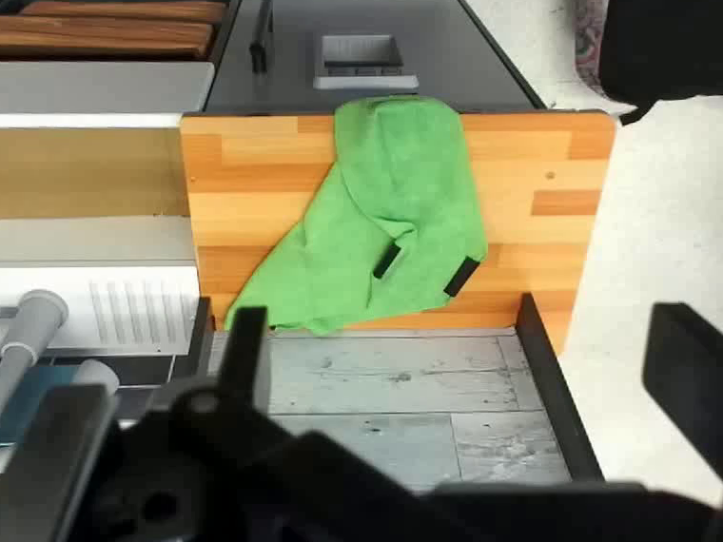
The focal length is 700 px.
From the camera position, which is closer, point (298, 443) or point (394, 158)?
point (298, 443)

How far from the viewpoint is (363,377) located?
0.689 meters

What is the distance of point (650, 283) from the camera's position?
1.421 m

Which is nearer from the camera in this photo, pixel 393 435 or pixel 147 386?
pixel 393 435

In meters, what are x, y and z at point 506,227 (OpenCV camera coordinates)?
(0.142, -0.043, 0.691)

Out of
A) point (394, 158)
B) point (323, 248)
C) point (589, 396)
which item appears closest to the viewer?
point (394, 158)

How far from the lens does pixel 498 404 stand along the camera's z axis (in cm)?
66.4

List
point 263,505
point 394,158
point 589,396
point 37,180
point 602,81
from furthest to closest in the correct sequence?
point 589,396, point 602,81, point 37,180, point 394,158, point 263,505

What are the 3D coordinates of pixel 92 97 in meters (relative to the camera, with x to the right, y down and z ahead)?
(-0.253, -0.163, 0.646)

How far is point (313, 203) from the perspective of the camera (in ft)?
2.150

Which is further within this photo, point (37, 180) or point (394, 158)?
point (37, 180)

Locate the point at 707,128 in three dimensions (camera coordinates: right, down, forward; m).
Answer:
(0.609, -0.251, 1.243)

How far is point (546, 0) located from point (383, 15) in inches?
12.84

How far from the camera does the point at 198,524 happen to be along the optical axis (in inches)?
4.52

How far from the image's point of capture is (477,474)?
0.595 metres

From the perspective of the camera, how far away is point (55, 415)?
10.5 centimetres

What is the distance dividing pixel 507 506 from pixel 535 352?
0.626m

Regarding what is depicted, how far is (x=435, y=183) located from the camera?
63.9 centimetres

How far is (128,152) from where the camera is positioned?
2.384 ft

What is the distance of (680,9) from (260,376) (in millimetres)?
995

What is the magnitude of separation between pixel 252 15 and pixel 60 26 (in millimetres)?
238

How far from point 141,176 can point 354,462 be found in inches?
27.86

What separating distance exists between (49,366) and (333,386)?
0.289 metres
